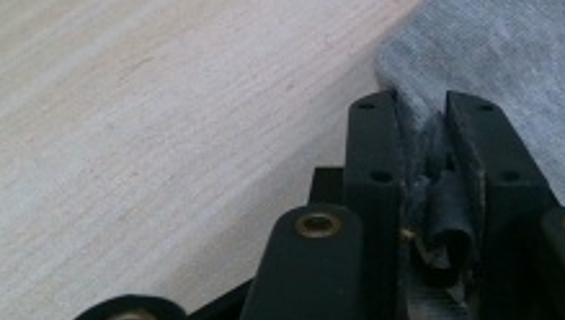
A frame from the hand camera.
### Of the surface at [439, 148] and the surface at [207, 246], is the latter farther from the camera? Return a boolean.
true

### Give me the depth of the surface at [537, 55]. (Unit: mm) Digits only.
108

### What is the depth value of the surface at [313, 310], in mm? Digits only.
58

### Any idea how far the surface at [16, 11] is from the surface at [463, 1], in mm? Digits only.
108

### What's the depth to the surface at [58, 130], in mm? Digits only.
134

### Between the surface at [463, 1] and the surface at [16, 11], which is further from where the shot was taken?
surface at [16, 11]

